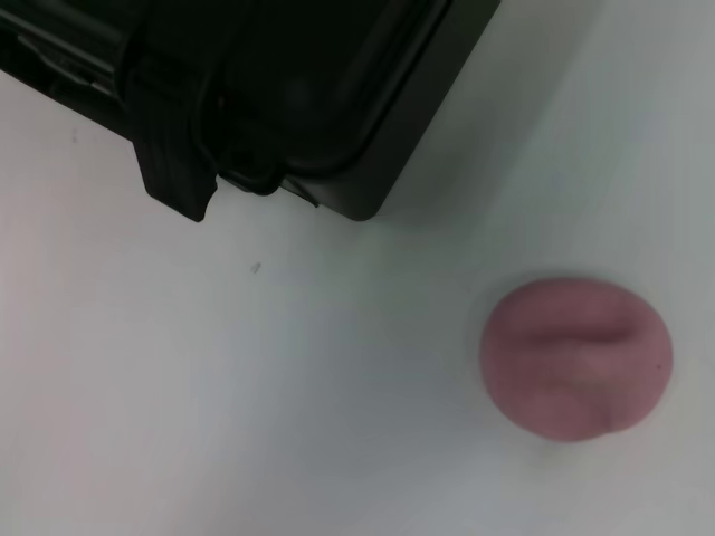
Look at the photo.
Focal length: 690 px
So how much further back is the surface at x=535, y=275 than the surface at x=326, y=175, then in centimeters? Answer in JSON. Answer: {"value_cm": 7.8}
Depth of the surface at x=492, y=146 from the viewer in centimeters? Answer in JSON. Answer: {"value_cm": 29.6}
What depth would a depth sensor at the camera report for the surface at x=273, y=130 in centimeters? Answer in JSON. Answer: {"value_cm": 19.7}
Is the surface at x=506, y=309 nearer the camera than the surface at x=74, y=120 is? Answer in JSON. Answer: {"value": true}
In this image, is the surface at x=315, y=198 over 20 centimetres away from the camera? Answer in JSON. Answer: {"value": true}
